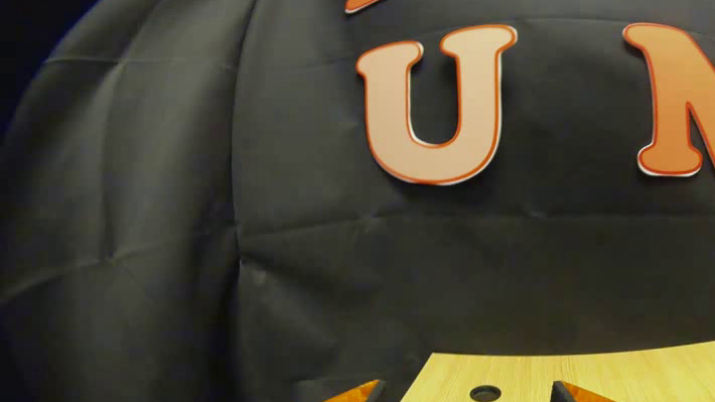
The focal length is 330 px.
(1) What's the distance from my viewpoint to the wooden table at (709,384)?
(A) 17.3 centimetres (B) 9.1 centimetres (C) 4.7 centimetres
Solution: A
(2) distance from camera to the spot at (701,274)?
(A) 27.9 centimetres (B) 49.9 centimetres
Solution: A
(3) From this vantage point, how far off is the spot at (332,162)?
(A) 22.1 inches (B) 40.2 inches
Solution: A
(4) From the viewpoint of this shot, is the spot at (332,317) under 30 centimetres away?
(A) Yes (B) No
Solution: B
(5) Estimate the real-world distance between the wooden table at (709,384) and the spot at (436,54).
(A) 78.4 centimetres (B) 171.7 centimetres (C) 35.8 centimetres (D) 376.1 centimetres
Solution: A
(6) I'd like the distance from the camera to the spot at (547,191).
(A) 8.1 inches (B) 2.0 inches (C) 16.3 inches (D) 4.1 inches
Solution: C
